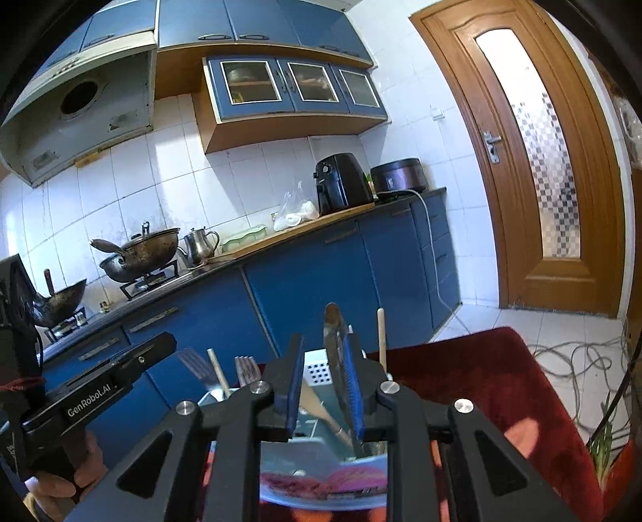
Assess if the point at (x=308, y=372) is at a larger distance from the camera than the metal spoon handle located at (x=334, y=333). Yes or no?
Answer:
yes
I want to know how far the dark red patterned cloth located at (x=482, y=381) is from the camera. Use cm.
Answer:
27.6cm
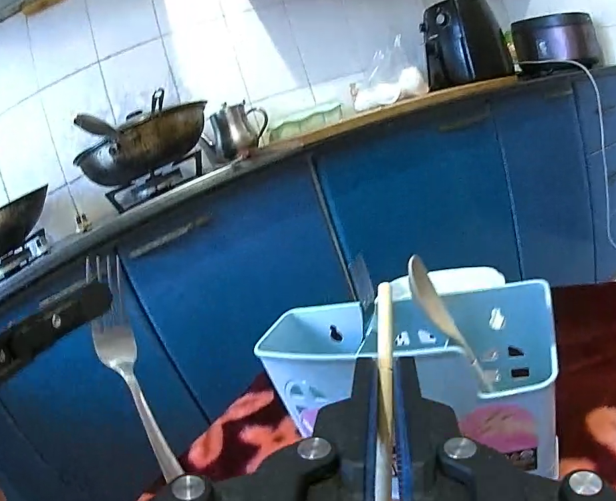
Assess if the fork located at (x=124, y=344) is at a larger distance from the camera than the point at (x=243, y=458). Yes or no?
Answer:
no
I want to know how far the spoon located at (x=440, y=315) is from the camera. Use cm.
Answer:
24.4cm
